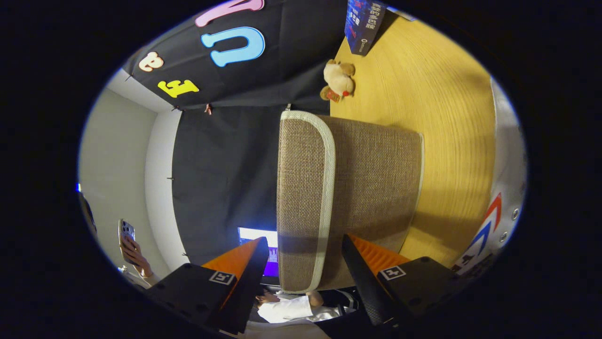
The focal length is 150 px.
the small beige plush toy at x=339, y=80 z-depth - 14.3 in.
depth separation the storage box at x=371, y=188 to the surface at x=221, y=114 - 38.4 in.
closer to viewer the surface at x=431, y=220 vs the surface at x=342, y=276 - The surface at x=431, y=220.
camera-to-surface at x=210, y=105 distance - 42.4 in.
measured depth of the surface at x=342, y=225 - 5.6 in.
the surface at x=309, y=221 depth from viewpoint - 5.1 in.
